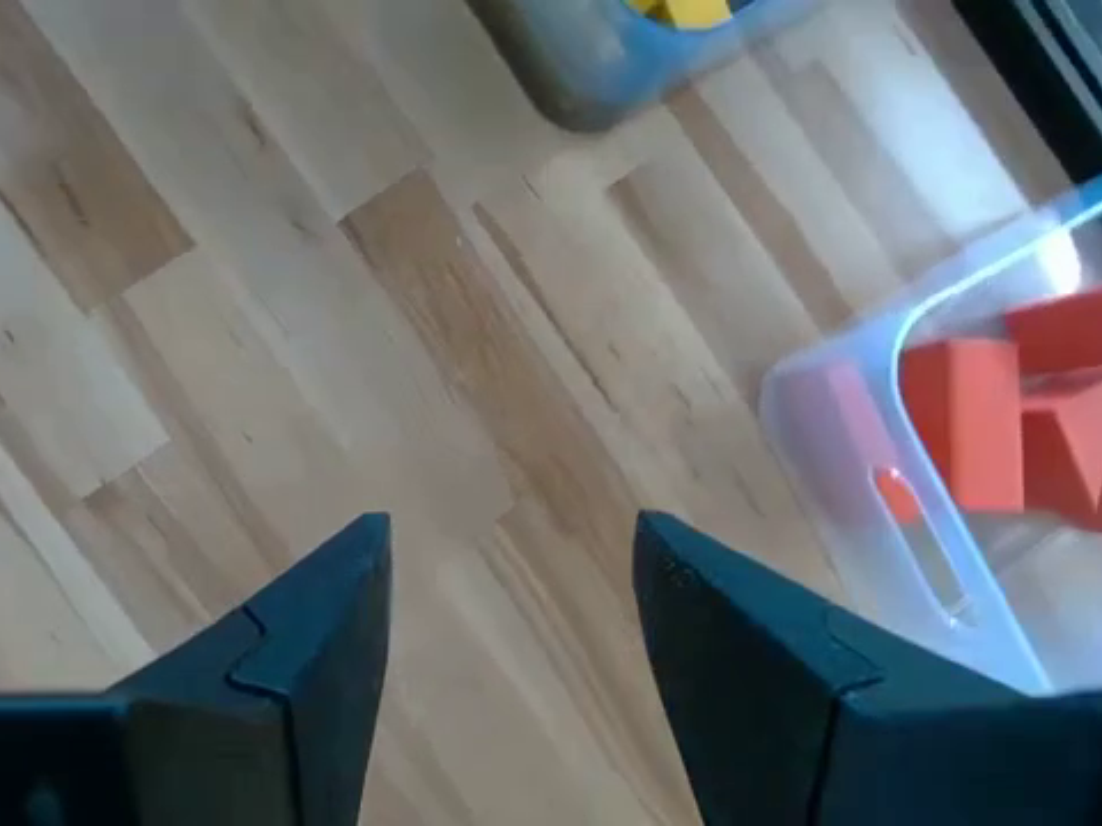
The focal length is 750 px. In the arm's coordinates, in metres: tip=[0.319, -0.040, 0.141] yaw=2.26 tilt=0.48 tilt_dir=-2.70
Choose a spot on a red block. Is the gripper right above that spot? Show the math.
Red block: at (958, 370)
Going straight down, the gripper lands at: (424, 513)
Gap right in the picture ≈ 0.190 m
Gap up in the picture ≈ 0.050 m
Picture right, in the arm's axes = (cos(yaw), sin(yaw)) = (cos(2.26), sin(2.26)) = (-0.636, 0.772)
Picture up, in the arm's axes = (-sin(yaw), cos(yaw)) = (-0.772, -0.636)
Move = gap right × picture right + gap up × picture up = 0.190 × (-0.636, 0.772) + 0.050 × (-0.772, -0.636) = (-0.159, 0.115) m
New position = tip + move = (0.319, -0.040) + (-0.159, 0.115) = (0.160, 0.075) m
Length of the move = √((-0.159)² + 0.115²) = 0.196 m
Lined up (within 0.02 m)? 0.196 ≥ 0.02, so no
